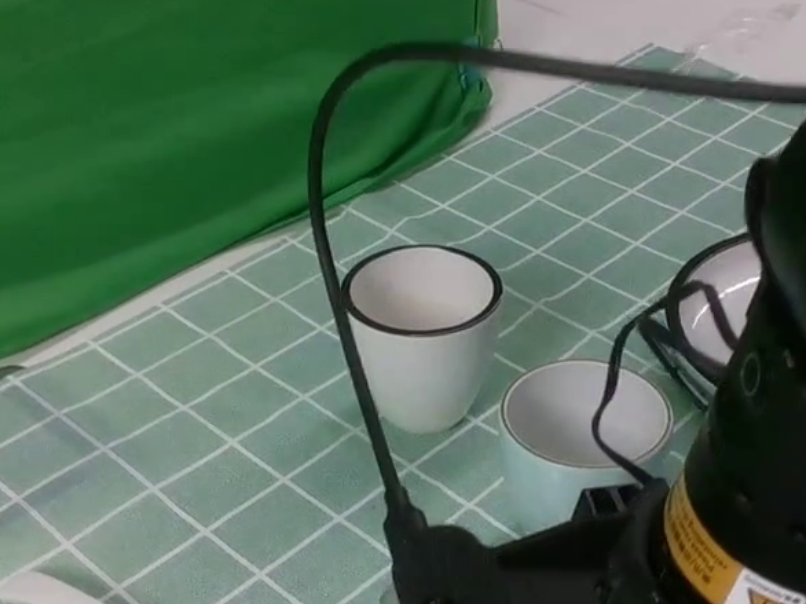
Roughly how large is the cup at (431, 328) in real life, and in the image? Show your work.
True span: about 9.1 cm
Edge pixels: (412, 245), (453, 424)
Apparent span = sqrt((453 - 412)^2 + (424 - 245)^2) = 184 px
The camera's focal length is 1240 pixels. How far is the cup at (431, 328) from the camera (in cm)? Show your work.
Depth = focal length * true span / apparent span = 1240 * 9.1 / 184 = 61.3 cm
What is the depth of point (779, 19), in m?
1.013
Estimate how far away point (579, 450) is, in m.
0.620
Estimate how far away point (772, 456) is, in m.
0.261
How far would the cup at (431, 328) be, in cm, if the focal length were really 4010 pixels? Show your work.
Depth = focal length * true span / apparent span = 4010 * 9.1 / 184 = 198.3 cm
